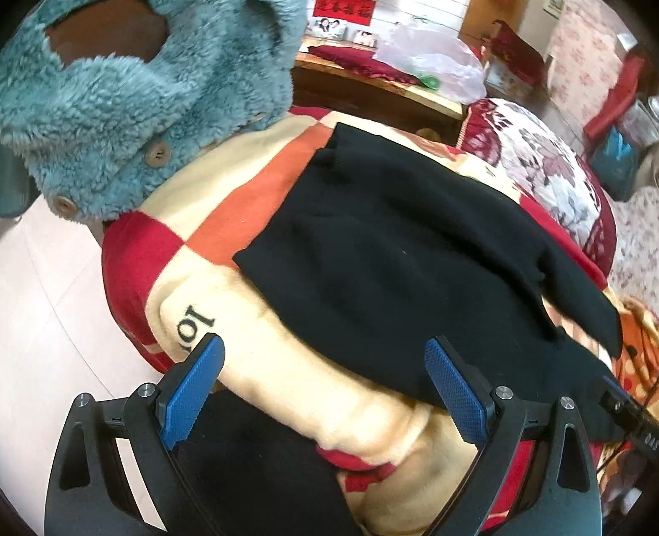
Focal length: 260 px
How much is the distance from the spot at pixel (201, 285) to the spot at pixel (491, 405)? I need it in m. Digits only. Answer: 0.185
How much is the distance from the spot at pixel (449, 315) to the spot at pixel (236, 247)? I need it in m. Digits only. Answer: 0.169
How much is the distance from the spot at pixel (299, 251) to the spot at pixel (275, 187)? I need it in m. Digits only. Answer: 0.091
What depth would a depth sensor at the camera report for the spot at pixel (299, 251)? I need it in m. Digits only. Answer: 0.186
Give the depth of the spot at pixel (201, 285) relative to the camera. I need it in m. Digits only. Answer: 0.172
